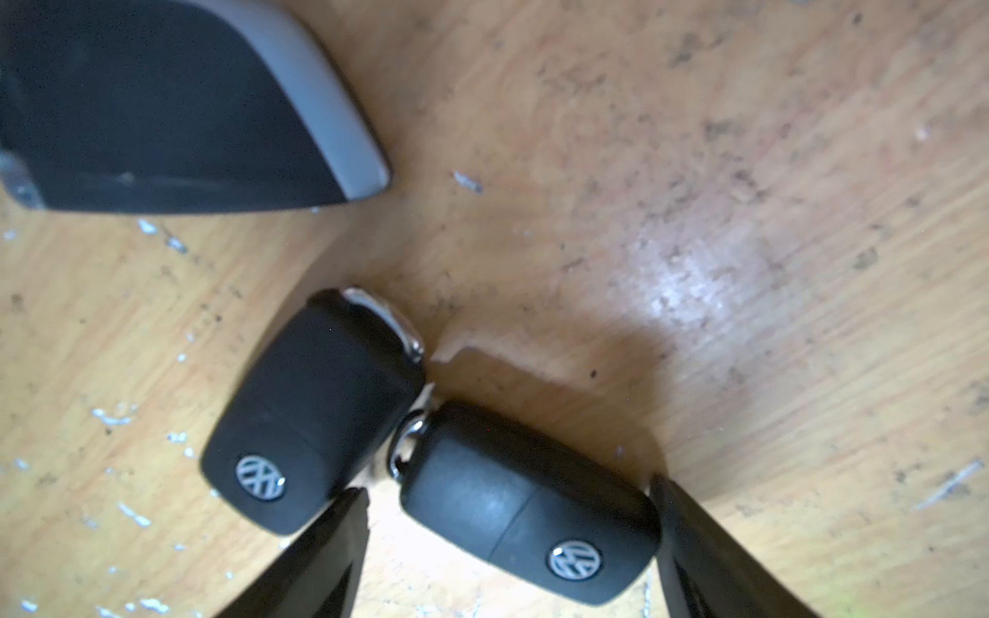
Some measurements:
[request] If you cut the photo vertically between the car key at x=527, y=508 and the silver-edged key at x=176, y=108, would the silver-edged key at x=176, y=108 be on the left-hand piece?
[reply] Yes.
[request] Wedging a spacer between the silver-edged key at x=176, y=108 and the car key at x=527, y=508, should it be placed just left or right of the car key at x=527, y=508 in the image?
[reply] Left.
